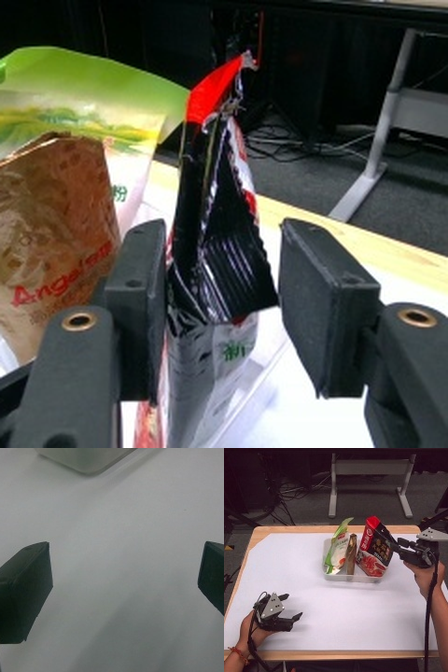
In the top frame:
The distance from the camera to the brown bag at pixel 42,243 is 0.2m.
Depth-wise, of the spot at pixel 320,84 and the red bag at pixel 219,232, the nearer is the red bag at pixel 219,232.
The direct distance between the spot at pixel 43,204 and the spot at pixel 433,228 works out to 1.6m.
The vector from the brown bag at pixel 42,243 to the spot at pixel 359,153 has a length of 1.9m.
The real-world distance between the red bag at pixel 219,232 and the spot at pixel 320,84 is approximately 1.8m.
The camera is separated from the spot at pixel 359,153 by 1.9m.
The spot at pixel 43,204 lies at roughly 0.2m from the camera.
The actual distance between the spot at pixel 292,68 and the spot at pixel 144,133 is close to 1.8m.
